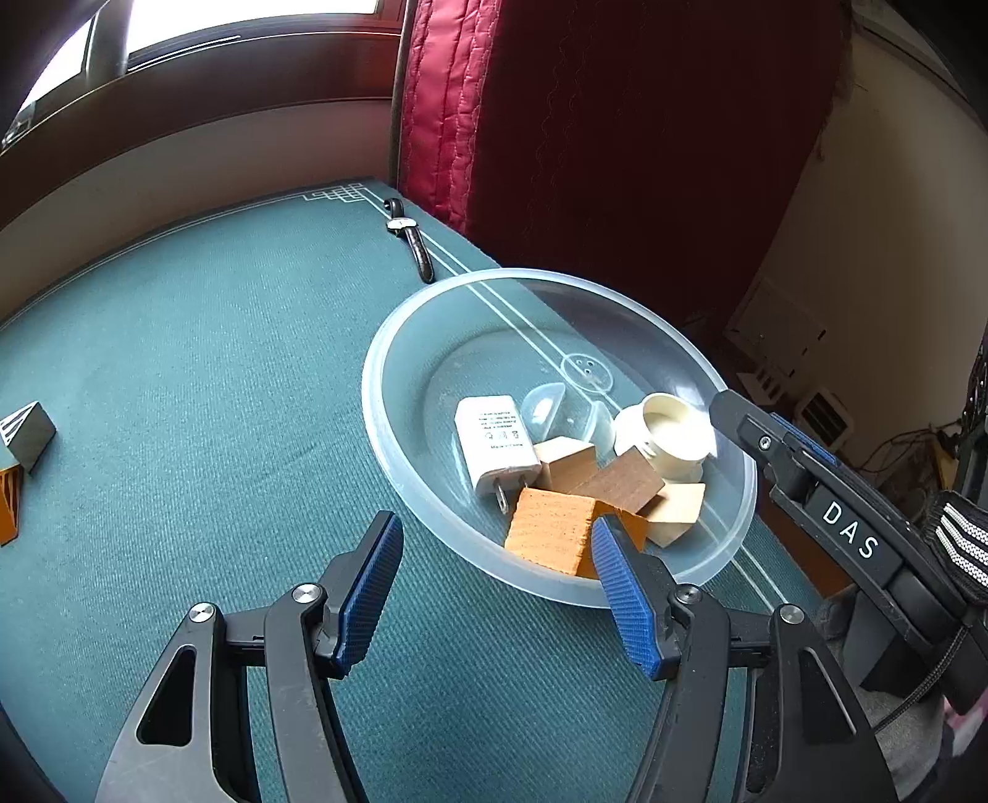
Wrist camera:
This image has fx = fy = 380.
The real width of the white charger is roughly 3.2 centimeters.
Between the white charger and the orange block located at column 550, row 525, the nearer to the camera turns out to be the orange block.
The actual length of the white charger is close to 4.8 centimeters.
